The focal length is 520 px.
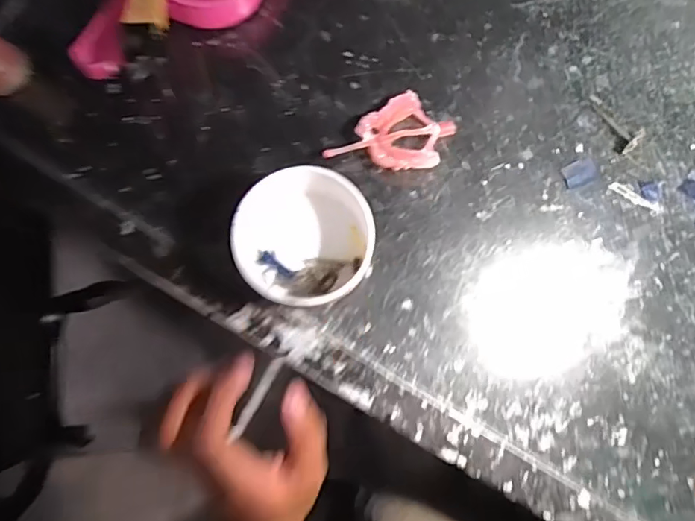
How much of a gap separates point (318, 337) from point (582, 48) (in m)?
0.319

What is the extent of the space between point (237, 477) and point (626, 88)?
1.349 ft

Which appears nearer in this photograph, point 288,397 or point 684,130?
point 288,397

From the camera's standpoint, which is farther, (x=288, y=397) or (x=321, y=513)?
(x=321, y=513)

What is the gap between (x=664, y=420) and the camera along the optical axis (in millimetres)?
381

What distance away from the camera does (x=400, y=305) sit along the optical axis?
1.310ft

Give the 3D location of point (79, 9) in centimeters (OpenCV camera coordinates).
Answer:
(-21.6, -20.2, 43.4)

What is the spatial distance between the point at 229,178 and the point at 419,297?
17.5 centimetres

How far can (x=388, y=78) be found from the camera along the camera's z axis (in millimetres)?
429

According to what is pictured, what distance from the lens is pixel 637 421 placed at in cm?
38.3

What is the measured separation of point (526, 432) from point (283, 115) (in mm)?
312

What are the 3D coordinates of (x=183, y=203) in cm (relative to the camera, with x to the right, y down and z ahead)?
(-12.7, -4.4, 41.1)

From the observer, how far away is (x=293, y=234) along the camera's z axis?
15.94 inches

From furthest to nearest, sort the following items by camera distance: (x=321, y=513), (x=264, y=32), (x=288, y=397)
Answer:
(x=321, y=513) > (x=264, y=32) > (x=288, y=397)

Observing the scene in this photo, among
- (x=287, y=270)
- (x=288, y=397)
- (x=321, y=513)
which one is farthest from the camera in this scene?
(x=321, y=513)

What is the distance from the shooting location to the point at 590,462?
38.0cm

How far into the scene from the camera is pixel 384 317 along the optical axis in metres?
0.397

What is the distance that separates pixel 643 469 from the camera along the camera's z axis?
37.8 centimetres

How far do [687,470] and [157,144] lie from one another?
1.570ft

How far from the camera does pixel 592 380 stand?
38.6 centimetres

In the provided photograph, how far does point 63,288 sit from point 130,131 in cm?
50.8

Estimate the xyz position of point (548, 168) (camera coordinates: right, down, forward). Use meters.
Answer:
(0.161, -0.073, 0.411)
